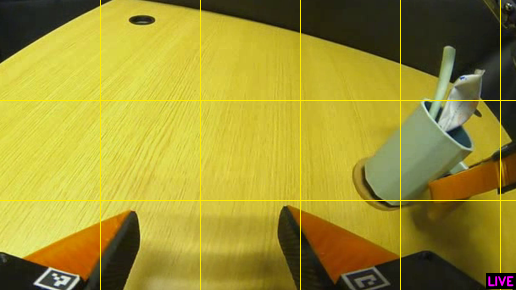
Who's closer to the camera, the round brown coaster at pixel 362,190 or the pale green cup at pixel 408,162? pale green cup
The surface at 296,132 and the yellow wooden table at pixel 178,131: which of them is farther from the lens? surface at 296,132
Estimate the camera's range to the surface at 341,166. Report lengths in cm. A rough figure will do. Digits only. 31
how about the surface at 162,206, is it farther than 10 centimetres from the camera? Yes
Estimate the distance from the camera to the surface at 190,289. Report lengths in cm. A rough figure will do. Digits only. 17
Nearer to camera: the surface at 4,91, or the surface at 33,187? surface at 33,187
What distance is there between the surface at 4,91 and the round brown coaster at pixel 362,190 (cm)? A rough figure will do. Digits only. 46
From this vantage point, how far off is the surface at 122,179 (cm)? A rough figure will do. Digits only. 22
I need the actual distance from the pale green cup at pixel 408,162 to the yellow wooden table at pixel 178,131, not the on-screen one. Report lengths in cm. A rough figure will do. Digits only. 24
